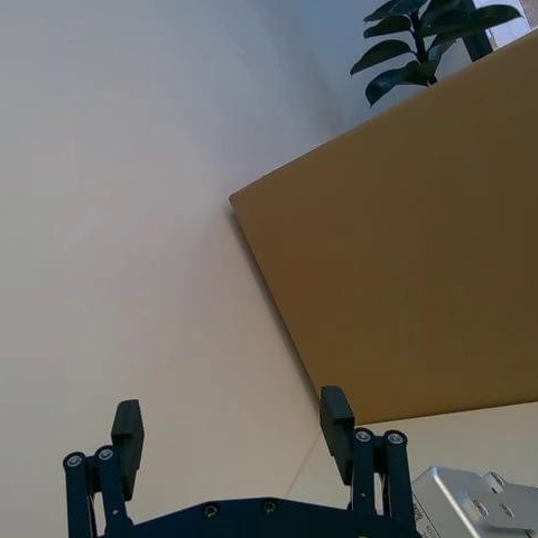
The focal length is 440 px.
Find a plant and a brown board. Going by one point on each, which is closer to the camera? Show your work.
Plant: pixel (425, 34), depth ~ 151.0 cm
Brown board: pixel (425, 258), depth ~ 72.5 cm
Comparison: 72.5 < 151.0
Answer: brown board
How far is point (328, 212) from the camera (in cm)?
78.1
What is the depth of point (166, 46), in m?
0.869
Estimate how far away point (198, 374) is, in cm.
66.8
